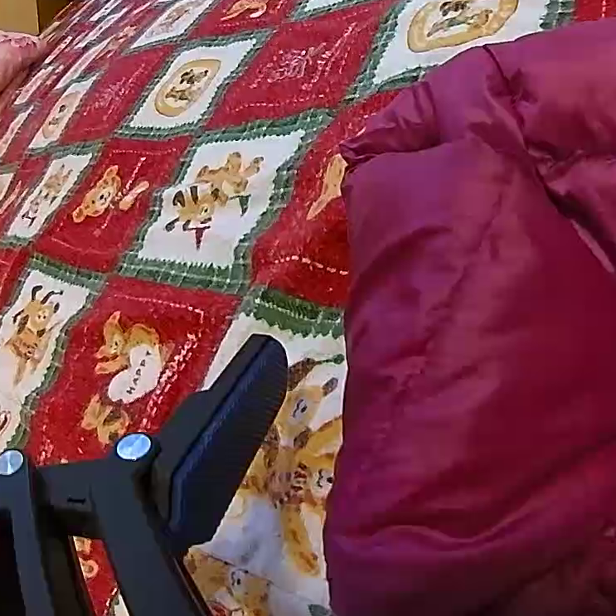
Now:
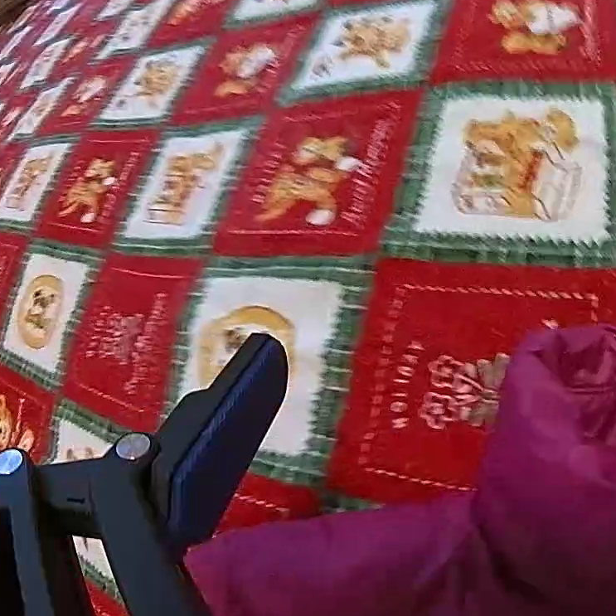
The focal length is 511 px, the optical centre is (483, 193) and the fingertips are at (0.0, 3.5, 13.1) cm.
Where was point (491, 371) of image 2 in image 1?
out of view
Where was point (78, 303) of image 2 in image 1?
[240, 64]
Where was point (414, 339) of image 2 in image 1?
out of view
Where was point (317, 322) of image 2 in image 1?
out of view
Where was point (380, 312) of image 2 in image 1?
out of view
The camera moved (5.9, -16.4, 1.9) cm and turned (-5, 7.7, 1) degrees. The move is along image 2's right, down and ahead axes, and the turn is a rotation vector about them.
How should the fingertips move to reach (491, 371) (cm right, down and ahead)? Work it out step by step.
Match in image 1: out of view, so can't triangulate
Depth: about 16.7 cm
Right of the camera: about 0.3 cm
Down from the camera: about 6.1 cm
Offset = (right, down, depth) - fingertips = (0.3, 6.1, 16.7) - (0.0, 3.5, 13.1) = (0.3, 2.6, 3.6) cm
Is that point where the fingertips would close? no
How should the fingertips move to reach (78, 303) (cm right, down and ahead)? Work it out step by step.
Match in image 1: (240, 64)
Lens distortion: too large to triangulate
Depth: about 22.7 cm
Right of the camera: about -24.1 cm
Down from the camera: about 6.6 cm
Offset = (right, down, depth) - fingertips = (-24.1, 6.6, 22.7) - (0.0, 3.5, 13.1) = (-24.1, 3.1, 9.6) cm
Is that point where the fingertips would close? no
